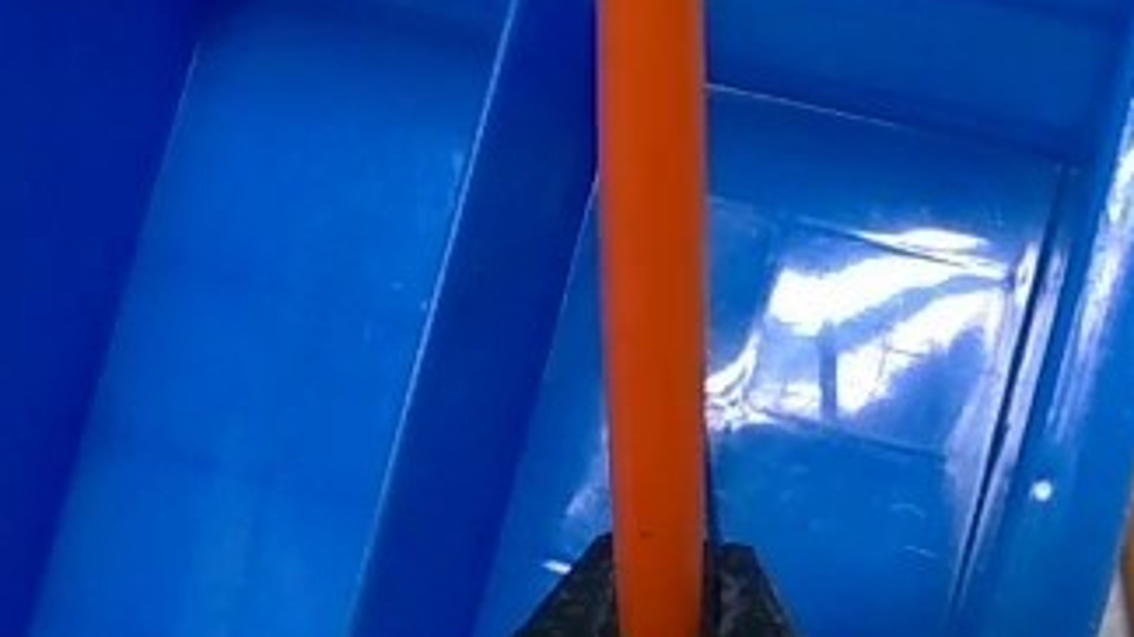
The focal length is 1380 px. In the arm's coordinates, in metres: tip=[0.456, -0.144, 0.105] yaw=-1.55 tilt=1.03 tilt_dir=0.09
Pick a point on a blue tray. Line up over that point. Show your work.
Blue tray: pixel (117, 421)
Where the gripper would land: (760, 587)
Offset right in the picture ≈ -0.119 m
Offset up in the picture ≈ 0.030 m
Picture right, in the arm's axes = (cos(yaw), sin(yaw)) = (cos(-1.55), sin(-1.55)) = (0.021, -1.000)
Picture up, in the arm's axes = (-sin(yaw), cos(yaw)) = (1.000, 0.021)
Move = offset right * picture right + offset up * picture up = -0.119 * (0.021, -1.000) + 0.030 * (1.000, 0.021) = (0.028, 0.120) m
New position = tip + move = (0.456, -0.144) + (0.028, 0.120) = (0.484, -0.024) m
Distance to move = sqrt(0.028^2 + 0.120^2) = 0.123 m
Lined up already (within 0.02 m)? 0.123 >= 0.02, so no
